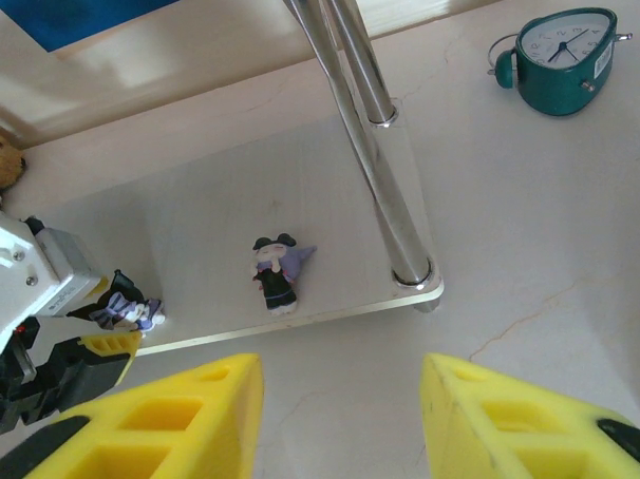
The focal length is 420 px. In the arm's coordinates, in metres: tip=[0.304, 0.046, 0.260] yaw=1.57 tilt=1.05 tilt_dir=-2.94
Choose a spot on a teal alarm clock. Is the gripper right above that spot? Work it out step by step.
Teal alarm clock: pixel (562, 52)
Going straight down, the gripper lands at: (453, 445)
Offset right in the image ≈ 0.142 m
Offset up in the image ≈ 0.305 m
Image right, in the arm's axes = (cos(yaw), sin(yaw)) = (cos(1.57), sin(1.57)) = (0.001, 1.000)
Image up, in the arm's axes = (-sin(yaw), cos(yaw)) = (-1.000, 0.001)
Move = offset right × image right + offset up × image up = 0.142 × (0.001, 1.000) + 0.305 × (-1.000, 0.001) = (-0.305, 0.142) m
Goal = tip + move = (0.304, 0.046) + (-0.305, 0.142) = (-0.001, 0.188) m
Distance to move = √((-0.305)² + 0.142²) = 0.336 m
Lined up (within 0.02 m)? 0.336 ≥ 0.02, so no
